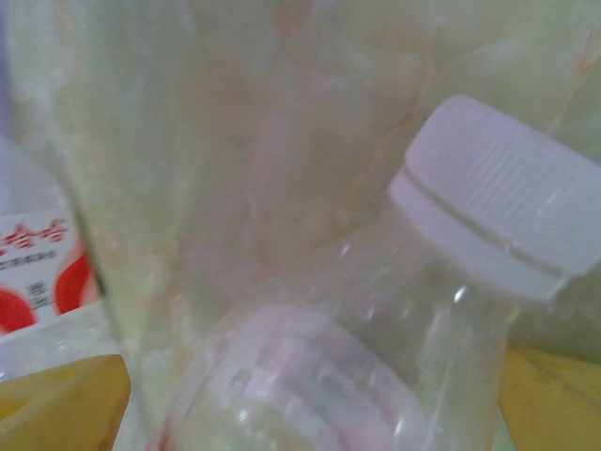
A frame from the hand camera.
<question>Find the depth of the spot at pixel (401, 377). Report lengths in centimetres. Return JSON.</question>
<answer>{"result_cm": 9.8}</answer>
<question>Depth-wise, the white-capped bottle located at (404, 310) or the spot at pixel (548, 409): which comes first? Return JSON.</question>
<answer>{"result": "spot at pixel (548, 409)"}</answer>
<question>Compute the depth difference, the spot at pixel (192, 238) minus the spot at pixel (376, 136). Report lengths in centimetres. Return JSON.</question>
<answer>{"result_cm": 4.3}</answer>
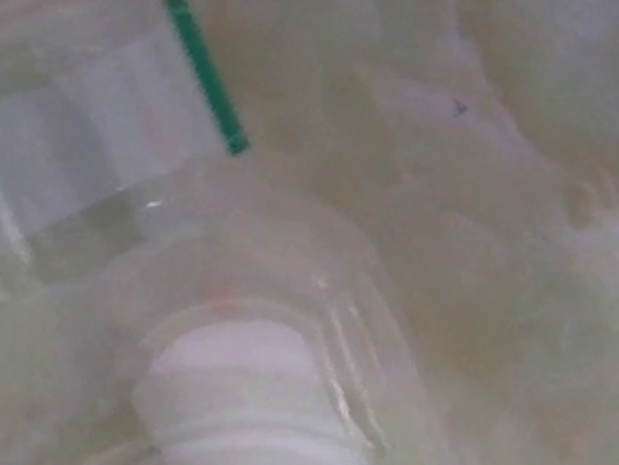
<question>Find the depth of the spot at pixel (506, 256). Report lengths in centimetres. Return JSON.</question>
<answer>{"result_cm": 13.2}</answer>
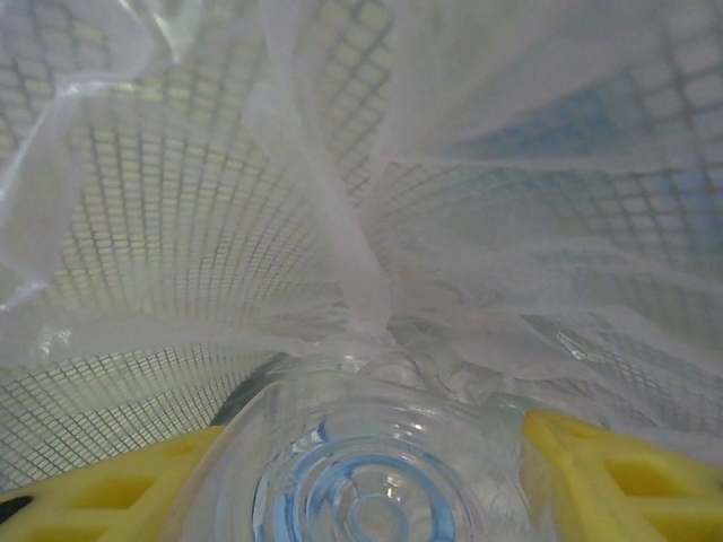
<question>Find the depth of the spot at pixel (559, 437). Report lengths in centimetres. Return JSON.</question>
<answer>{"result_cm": 7.5}</answer>
